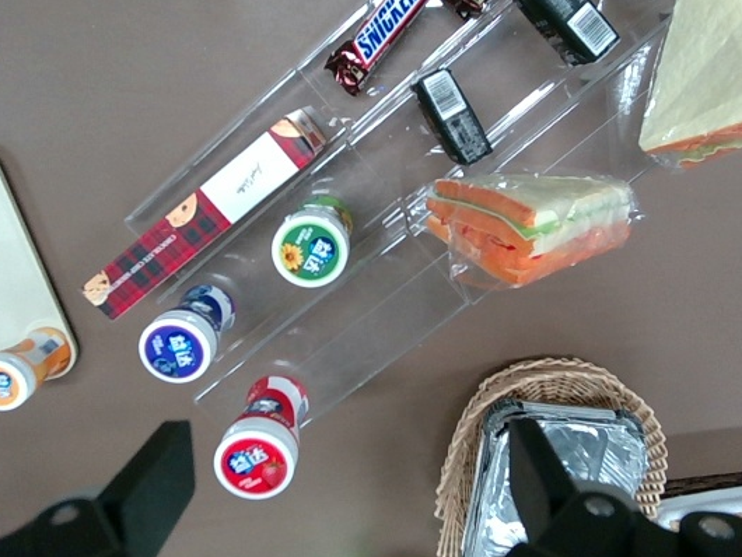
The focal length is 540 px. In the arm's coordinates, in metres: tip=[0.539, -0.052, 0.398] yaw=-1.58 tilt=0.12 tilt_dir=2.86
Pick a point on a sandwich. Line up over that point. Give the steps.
Sandwich: pixel (734, 49)
Where the gripper would land: (394, 194)
Gap right in the image ≈ 0.207 m
Gap up in the image ≈ 0.115 m
Image right, in the arm's axes = (cos(yaw), sin(yaw)) = (cos(-1.58), sin(-1.58)) = (-0.009, -1.000)
Image up, in the arm's axes = (-sin(yaw), cos(yaw)) = (1.000, -0.009)
Move = gap right * image right + gap up * image up = 0.207 * (-0.009, -1.000) + 0.115 * (1.000, -0.009) = (0.113, -0.208) m
Target = tip + move = (0.539, -0.052) + (0.113, -0.208) = (0.652, -0.260) m
Distance to move = sqrt(0.113^2 + (-0.208)^2) = 0.237 m
Lined up to begin with (within 0.02 m)? 0.237 >= 0.02, so no
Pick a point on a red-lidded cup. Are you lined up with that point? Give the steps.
Red-lidded cup: pixel (259, 452)
Where the gripper would land: (394, 194)
Gap right in the image ≈ -0.096 m
Gap up in the image ≈ -0.155 m
Image right, in the arm's axes = (cos(yaw), sin(yaw)) = (cos(-1.58), sin(-1.58)) = (-0.009, -1.000)
Image up, in the arm's axes = (-sin(yaw), cos(yaw)) = (1.000, -0.009)
Move = gap right * image right + gap up * image up = -0.096 * (-0.009, -1.000) + (-0.155) * (1.000, -0.009) = (-0.154, 0.097) m
Target = tip + move = (0.539, -0.052) + (-0.154, 0.097) = (0.385, 0.045) m
Distance to move = sqrt((-0.154)^2 + 0.097^2) = 0.182 m
Lined up (within 0.02 m)? 0.182 >= 0.02, so no
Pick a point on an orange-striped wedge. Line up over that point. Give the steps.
Orange-striped wedge: pixel (531, 228)
Where the gripper would land: (394, 194)
Gap right in the image ≈ 0.083 m
Gap up in the image ≈ 0.019 m, ignoring height (the point only appears below the landing spot because of the viewpoint)
Image right, in the arm's axes = (cos(yaw), sin(yaw)) = (cos(-1.58), sin(-1.58)) = (-0.009, -1.000)
Image up, in the arm's axes = (-sin(yaw), cos(yaw)) = (1.000, -0.009)
Move = gap right * image right + gap up * image up = 0.083 * (-0.009, -1.000) + 0.019 * (1.000, -0.009) = (0.018, -0.083) m
Target = tip + move = (0.539, -0.052) + (0.018, -0.083) = (0.557, -0.135) m
Distance to move = sqrt(0.018^2 + (-0.083)^2) = 0.085 m
Lined up to begin with (within 0.02 m)? 0.085 >= 0.02, so no
